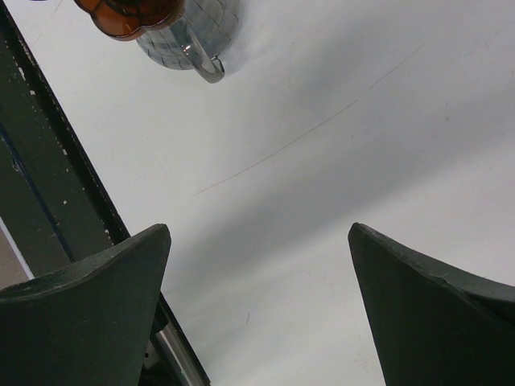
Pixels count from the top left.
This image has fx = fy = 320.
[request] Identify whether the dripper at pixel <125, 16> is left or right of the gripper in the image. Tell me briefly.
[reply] Left.
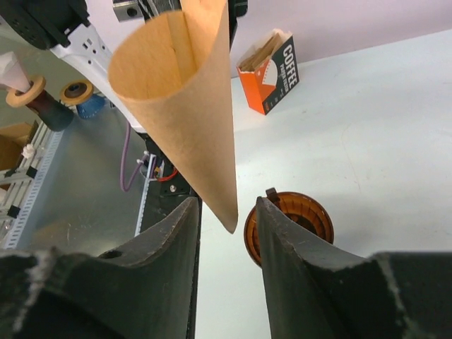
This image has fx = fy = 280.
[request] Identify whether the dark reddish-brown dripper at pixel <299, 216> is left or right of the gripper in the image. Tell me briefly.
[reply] Right.
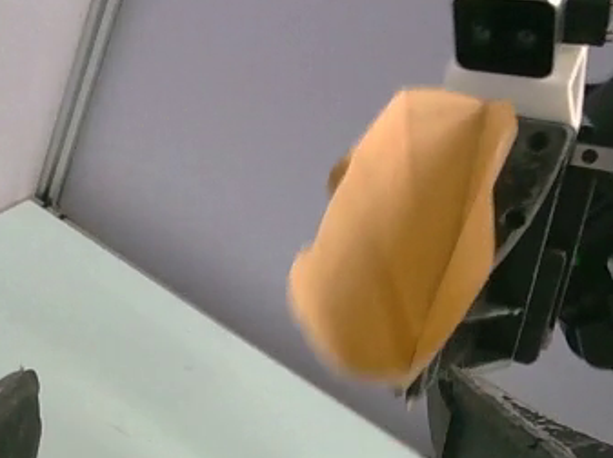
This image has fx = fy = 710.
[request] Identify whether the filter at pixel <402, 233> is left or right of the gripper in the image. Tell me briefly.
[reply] Right.
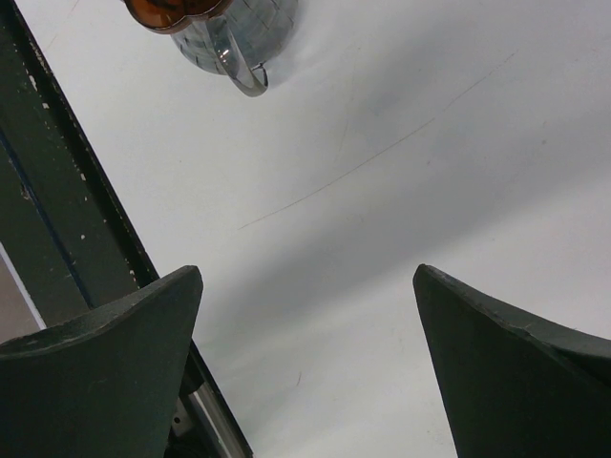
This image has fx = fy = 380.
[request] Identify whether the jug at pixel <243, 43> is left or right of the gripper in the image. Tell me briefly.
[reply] Left.
